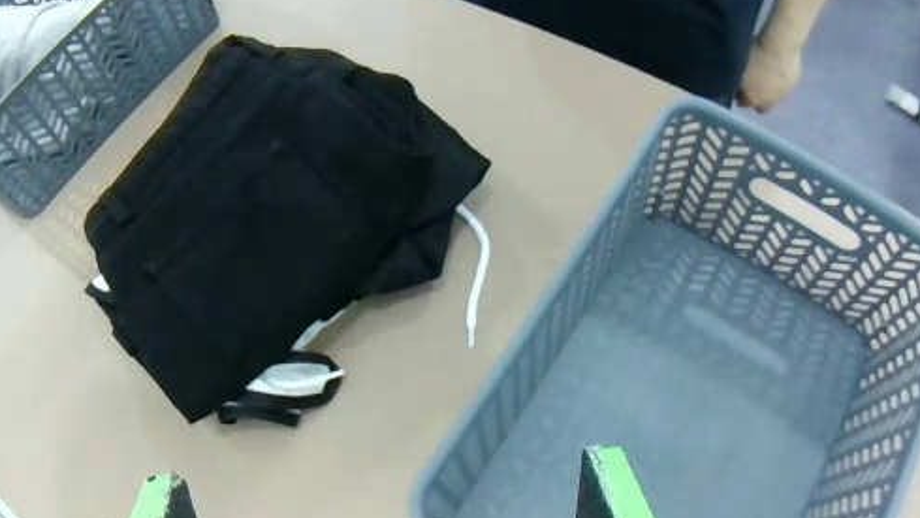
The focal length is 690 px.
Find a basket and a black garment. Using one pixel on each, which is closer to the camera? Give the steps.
Basket: at (106, 66), depth ≈ 53.9 cm
Black garment: at (298, 189), depth ≈ 43.8 cm
Compare the depths: 43.8 < 53.9
Answer: black garment
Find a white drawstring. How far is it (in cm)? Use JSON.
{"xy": [465, 213], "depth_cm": 51.0}
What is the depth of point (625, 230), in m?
0.439
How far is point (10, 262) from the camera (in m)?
0.548
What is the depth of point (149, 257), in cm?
43.8
